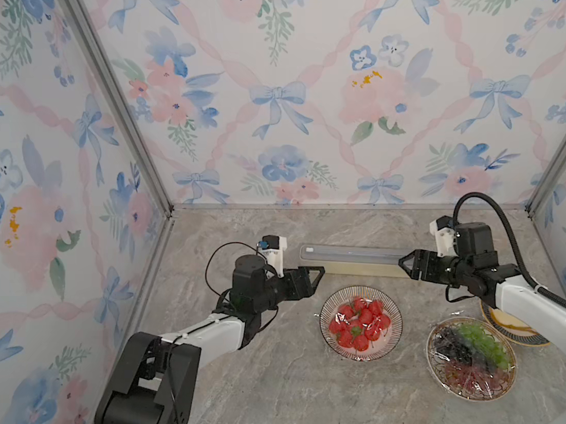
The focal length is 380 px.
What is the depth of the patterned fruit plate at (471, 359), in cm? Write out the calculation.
Edges: (471, 316), (471, 402)
True span ≈ 20.2 cm
Span in the image = 402 - 316 = 86 px
Depth = focal length * true span / span in the image = 380 * 20.2 / 86 = 89.3 cm
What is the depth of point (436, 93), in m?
0.979
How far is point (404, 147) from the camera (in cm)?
110.8
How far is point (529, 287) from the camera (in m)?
0.608
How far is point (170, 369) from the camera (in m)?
0.472
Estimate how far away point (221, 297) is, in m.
0.735
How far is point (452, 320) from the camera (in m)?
0.950
